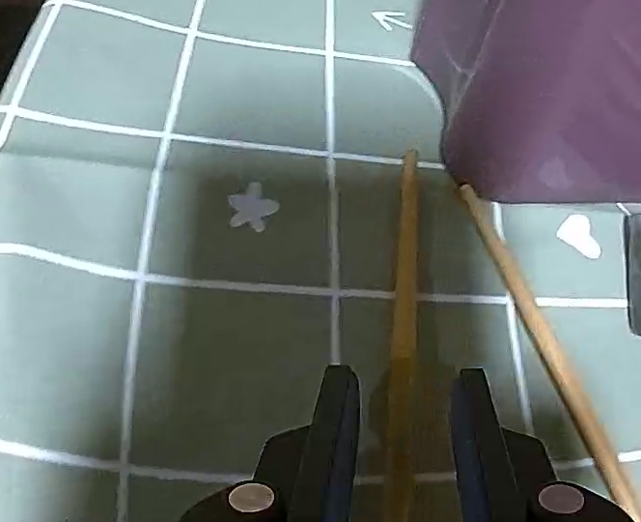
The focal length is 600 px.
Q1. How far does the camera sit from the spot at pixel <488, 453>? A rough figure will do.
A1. 9 centimeters.

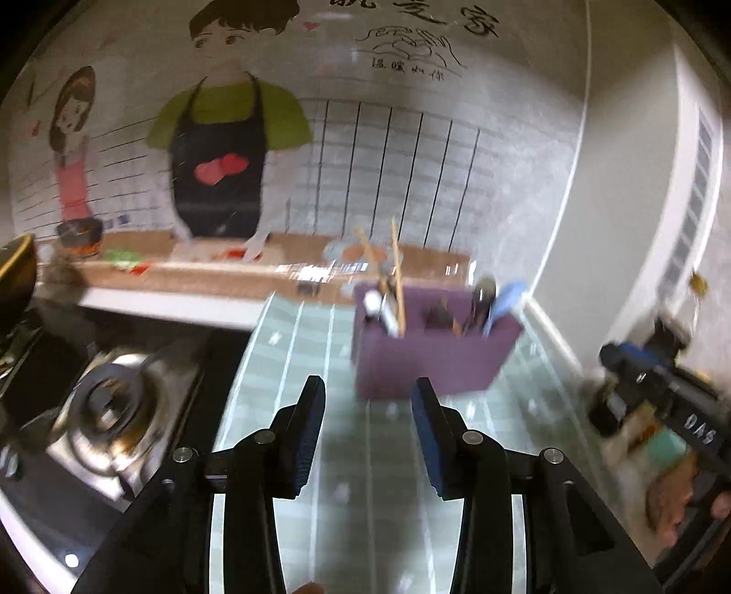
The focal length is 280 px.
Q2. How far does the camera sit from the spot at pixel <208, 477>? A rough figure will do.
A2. 6 centimeters.

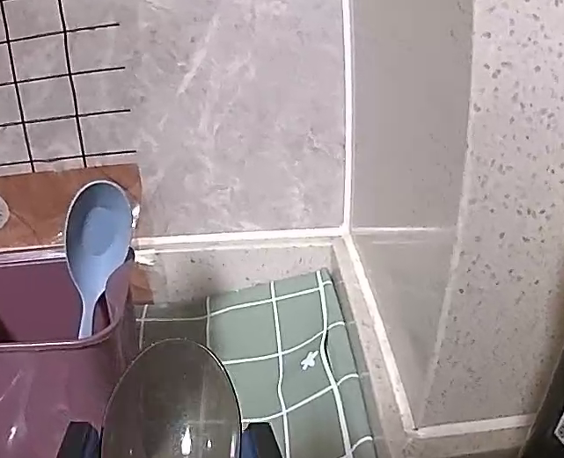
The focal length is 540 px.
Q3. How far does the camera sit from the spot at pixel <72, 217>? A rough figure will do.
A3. 26 centimeters.

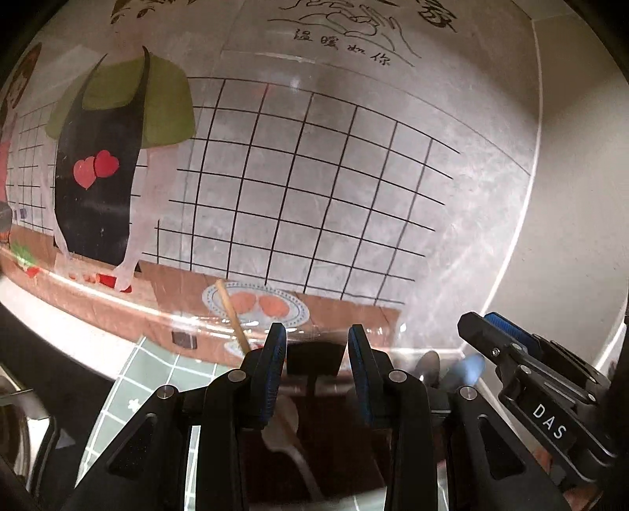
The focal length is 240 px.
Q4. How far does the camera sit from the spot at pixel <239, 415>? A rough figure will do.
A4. 7 centimeters.

